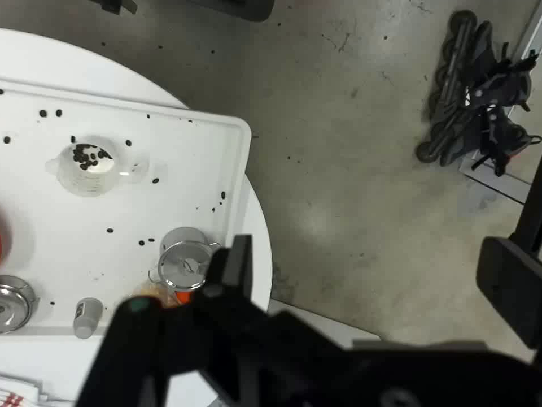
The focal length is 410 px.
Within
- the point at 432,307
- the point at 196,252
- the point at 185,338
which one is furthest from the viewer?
the point at 432,307

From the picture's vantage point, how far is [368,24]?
141.8 cm

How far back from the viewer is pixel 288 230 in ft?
5.385

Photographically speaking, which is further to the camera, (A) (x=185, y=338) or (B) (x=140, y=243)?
(B) (x=140, y=243)

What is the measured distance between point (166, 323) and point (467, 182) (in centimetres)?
181.9

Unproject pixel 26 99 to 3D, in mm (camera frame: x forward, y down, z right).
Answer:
(620, -152, -358)

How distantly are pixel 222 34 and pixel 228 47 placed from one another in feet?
0.146

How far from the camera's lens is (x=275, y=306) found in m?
1.695

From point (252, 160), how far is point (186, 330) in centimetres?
140.7

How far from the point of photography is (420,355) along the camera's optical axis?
0.309 ft

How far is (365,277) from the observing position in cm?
180.4

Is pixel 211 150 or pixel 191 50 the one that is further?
pixel 191 50

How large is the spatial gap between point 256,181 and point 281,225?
0.704 feet

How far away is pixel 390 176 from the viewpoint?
5.369 feet

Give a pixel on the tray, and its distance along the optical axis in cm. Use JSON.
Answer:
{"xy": [189, 169], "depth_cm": 71.0}

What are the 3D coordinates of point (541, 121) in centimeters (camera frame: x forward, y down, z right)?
(165.8, -33.4, 110.8)

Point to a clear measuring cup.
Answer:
(88,181)

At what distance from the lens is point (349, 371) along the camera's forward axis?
80mm

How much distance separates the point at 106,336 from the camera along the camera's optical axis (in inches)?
3.92
